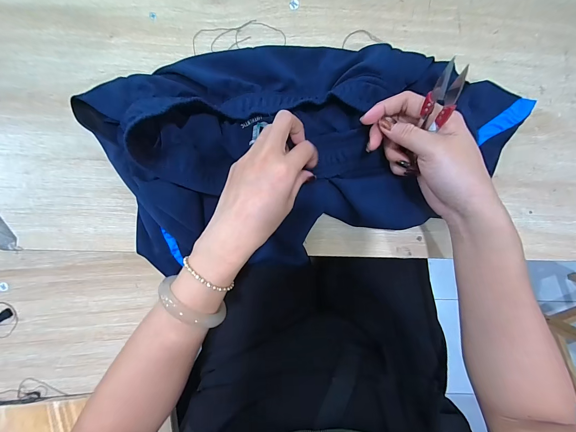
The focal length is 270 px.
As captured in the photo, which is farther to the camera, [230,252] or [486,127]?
[486,127]

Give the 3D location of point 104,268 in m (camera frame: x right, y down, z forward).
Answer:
(-0.254, 0.073, 0.379)

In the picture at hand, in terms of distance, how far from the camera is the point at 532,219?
340 mm

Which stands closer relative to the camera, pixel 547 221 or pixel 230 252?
pixel 230 252

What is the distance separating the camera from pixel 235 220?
0.244 meters

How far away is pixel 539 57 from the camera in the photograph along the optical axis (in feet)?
1.085

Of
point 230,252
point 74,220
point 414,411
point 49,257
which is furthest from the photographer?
point 49,257

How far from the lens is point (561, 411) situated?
0.818ft

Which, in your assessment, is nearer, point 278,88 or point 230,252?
point 230,252

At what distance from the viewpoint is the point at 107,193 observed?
1.100ft

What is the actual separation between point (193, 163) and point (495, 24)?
38.9cm

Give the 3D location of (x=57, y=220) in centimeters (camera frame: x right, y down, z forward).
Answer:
(-28.2, 0.6, 33.5)

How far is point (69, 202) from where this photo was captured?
1.096 feet

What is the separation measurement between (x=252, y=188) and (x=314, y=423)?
25.8 centimetres

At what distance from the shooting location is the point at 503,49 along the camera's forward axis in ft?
1.079

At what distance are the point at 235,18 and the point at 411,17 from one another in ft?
0.687

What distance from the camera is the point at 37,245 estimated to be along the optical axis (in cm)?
34.0

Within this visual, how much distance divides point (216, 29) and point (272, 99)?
115mm

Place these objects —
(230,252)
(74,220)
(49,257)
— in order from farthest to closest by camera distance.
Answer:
(49,257) → (74,220) → (230,252)

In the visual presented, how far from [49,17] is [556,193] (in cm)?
64.4

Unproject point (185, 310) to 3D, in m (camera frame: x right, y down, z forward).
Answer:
(-0.093, 0.086, 0.249)

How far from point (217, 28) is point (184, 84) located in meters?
0.087

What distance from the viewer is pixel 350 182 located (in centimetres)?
31.3
